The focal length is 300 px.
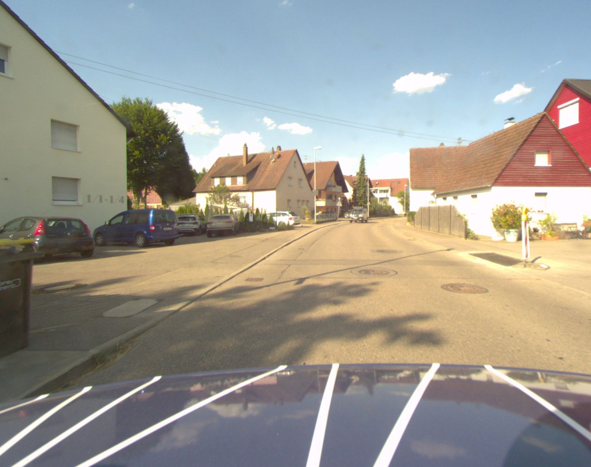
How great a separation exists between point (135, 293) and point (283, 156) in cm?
3462

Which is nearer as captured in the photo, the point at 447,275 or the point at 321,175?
the point at 447,275

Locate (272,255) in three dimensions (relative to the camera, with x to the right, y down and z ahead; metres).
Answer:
(-0.75, 0.80, 11.42)

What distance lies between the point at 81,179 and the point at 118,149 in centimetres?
258

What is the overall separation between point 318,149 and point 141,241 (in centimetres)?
2081

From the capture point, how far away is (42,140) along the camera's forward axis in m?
15.0

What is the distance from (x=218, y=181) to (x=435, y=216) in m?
30.0

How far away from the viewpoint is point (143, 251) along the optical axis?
48.2ft

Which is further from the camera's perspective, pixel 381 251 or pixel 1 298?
pixel 381 251

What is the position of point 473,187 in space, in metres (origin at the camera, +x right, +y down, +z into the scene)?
(10.95, -2.81, 16.71)

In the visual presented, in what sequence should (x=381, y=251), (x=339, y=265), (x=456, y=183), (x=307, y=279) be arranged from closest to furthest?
(x=307, y=279) → (x=339, y=265) → (x=381, y=251) → (x=456, y=183)

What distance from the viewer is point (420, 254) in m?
11.8

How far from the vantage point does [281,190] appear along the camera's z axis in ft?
119

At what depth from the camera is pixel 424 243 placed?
15.2m

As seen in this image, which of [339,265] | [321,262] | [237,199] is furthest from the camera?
[237,199]

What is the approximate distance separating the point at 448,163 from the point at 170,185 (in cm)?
4318

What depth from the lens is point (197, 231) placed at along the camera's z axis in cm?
2248

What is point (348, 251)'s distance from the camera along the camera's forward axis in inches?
501

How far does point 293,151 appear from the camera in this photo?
38848 millimetres

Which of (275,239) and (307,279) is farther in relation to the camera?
(275,239)

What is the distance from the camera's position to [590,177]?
14.4 metres

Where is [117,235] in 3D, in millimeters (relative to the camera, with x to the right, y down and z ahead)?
(-8331, 62, 15556)

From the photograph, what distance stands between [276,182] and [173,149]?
18260 mm
